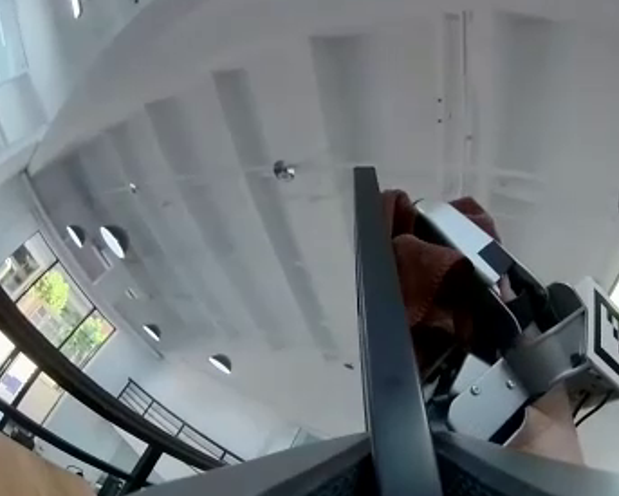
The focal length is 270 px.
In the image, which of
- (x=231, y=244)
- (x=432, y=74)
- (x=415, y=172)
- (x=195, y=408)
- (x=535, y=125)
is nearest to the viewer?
(x=535, y=125)

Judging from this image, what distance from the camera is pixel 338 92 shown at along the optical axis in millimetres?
2633

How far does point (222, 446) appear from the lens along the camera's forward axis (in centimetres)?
544.9

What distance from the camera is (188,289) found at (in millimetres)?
6699

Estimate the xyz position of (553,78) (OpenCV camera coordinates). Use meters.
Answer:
(1.634, -1.391, 1.400)

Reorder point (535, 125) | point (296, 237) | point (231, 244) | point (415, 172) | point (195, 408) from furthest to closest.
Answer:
1. point (195, 408)
2. point (231, 244)
3. point (296, 237)
4. point (415, 172)
5. point (535, 125)

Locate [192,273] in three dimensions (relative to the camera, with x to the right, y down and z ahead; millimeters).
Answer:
(-2598, 493, 6227)

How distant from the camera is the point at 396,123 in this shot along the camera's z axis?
244.0 centimetres

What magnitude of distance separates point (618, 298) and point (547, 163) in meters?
1.28

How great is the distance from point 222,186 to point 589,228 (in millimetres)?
4691

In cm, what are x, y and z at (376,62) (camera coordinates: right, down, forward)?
(48.2, -167.9, 225.7)

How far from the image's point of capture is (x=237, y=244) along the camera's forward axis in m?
5.05

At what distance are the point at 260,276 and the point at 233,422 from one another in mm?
3700

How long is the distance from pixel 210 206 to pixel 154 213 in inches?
66.02

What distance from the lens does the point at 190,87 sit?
370.5cm

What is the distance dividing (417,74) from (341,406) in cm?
596.3

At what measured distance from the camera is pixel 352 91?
100.00 inches

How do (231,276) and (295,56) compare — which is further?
(231,276)

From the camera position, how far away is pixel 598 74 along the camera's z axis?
1.16m

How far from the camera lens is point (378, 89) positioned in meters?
2.38

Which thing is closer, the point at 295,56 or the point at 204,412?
the point at 295,56

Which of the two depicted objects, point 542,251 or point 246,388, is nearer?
point 542,251

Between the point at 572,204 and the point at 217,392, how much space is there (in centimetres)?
784.7
